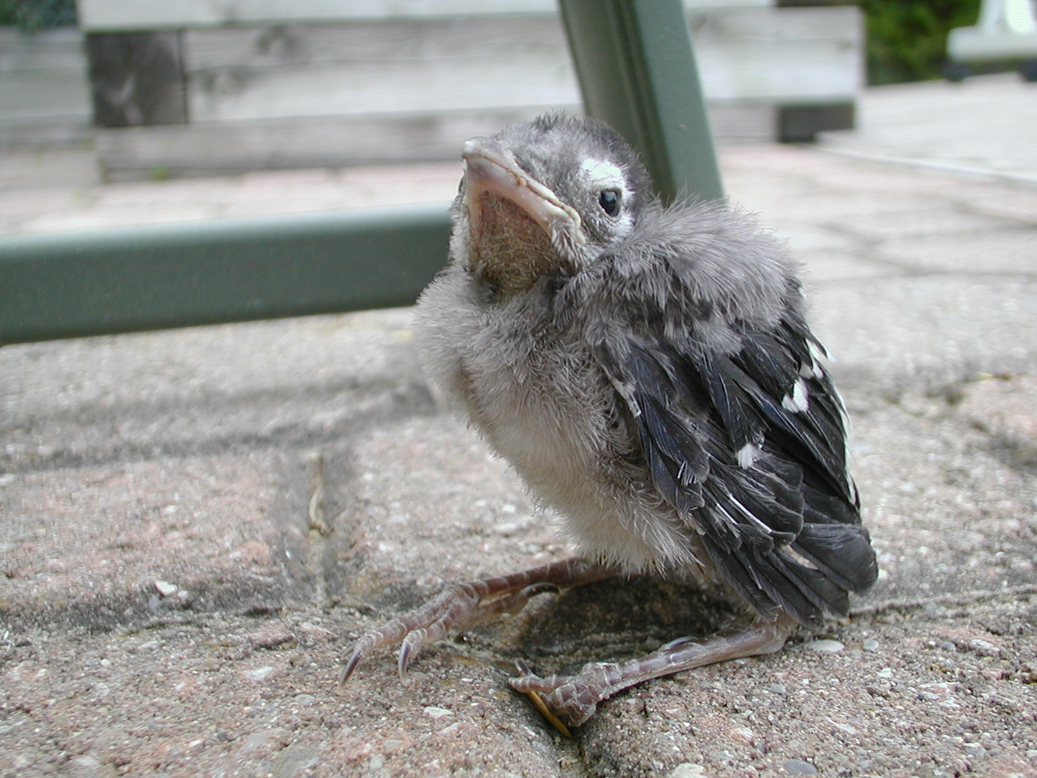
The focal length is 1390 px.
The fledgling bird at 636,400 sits 8 inches from the camera.
